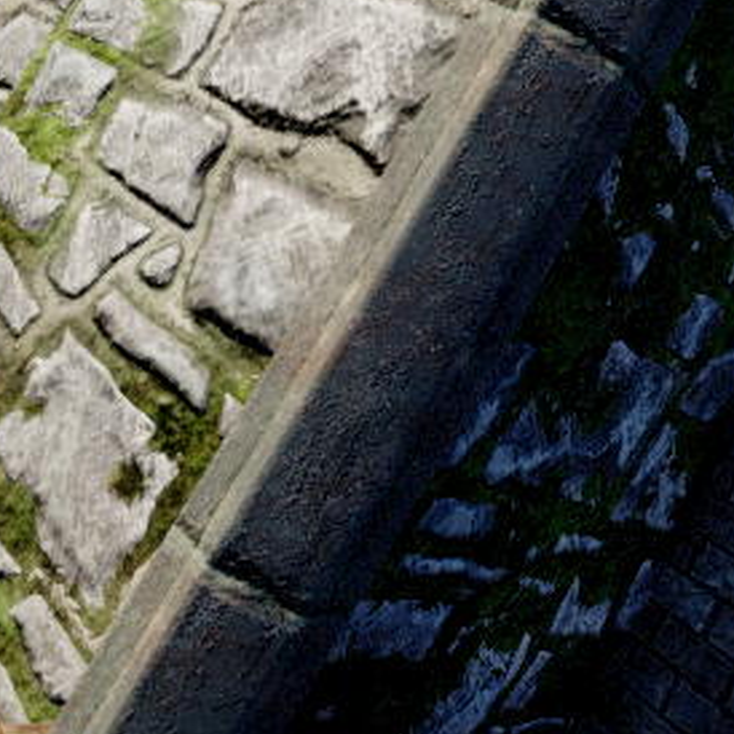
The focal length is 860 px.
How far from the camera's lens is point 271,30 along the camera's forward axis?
8.77 ft

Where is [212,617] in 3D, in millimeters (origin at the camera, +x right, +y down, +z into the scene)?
(-306, 492, 1901)

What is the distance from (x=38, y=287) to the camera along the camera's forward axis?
9.94 feet

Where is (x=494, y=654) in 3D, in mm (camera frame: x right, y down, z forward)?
(458, 975, 3188)

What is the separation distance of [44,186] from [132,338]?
0.97m

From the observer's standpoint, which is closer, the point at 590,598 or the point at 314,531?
the point at 314,531

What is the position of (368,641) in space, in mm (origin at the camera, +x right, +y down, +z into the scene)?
(15, 744, 2585)

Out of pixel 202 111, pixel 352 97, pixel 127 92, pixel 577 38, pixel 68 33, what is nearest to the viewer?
pixel 577 38

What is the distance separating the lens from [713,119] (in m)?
2.58

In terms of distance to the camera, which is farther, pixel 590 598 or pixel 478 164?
pixel 590 598

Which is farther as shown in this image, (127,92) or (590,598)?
(590,598)

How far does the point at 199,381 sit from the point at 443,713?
1497 millimetres

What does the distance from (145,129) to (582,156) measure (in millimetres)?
1699

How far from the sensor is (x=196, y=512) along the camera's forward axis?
1.95 m

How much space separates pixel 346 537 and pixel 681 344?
1.79 meters

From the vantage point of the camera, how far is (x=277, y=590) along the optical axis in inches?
74.7

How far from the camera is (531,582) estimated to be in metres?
3.14

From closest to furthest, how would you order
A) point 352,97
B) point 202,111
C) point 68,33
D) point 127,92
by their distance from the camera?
1. point 352,97
2. point 202,111
3. point 127,92
4. point 68,33

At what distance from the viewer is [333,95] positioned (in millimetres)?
2409

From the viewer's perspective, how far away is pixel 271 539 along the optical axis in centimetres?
188

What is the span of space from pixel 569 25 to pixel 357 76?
2.58 feet

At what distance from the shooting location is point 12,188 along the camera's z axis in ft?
11.0

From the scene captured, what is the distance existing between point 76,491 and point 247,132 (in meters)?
1.15
